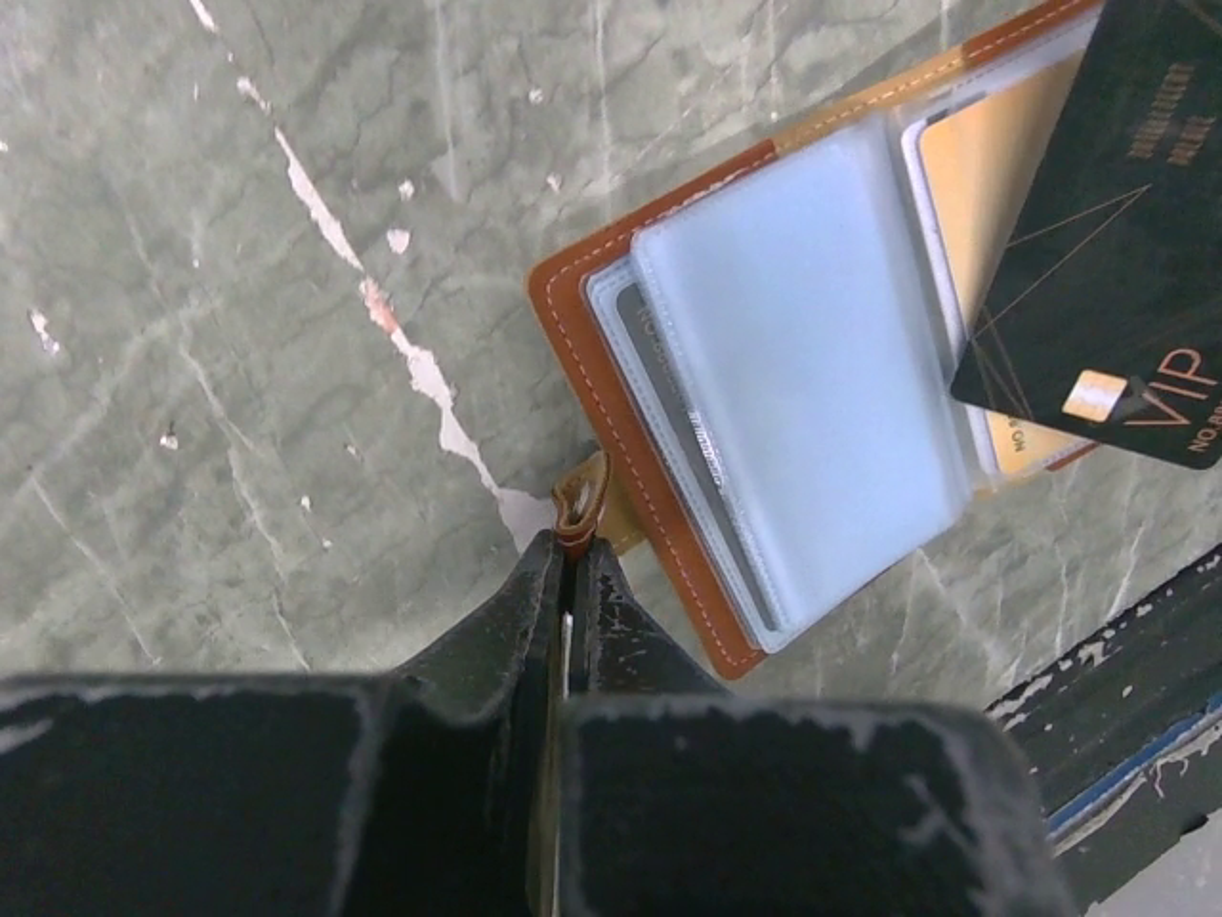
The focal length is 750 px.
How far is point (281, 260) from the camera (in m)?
0.129
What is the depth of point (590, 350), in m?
0.143
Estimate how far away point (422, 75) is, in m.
0.127
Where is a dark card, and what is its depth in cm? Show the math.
Pixel: (1096, 335)
Edges: (1087, 52), (1087, 436)
Span in the image = 436 - 52 = 384 px
Actual span ≈ 7.5 cm
Depth = focal length × actual span / span in the image = 750 × 7.5 / 384 = 14.6 cm
